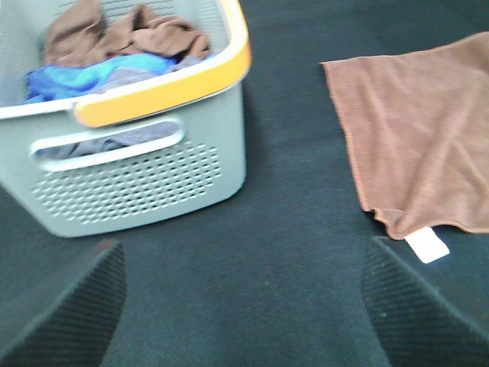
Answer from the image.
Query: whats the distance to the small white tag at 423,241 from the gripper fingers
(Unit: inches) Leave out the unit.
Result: 13.0
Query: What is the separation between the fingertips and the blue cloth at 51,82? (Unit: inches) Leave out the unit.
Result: 17.7
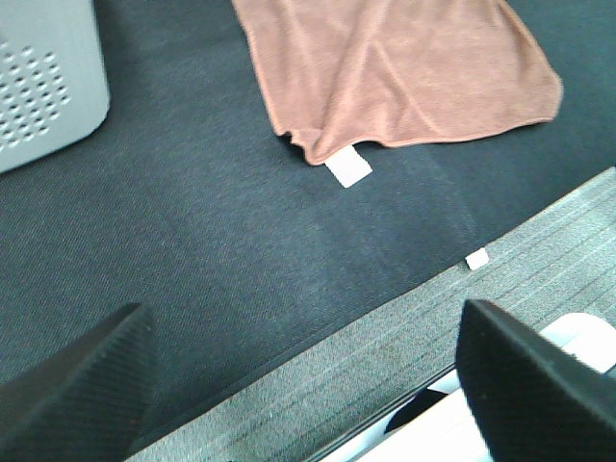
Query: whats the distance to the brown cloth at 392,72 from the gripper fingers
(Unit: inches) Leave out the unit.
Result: 15.8
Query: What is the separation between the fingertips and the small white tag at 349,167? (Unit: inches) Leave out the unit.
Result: 12.1
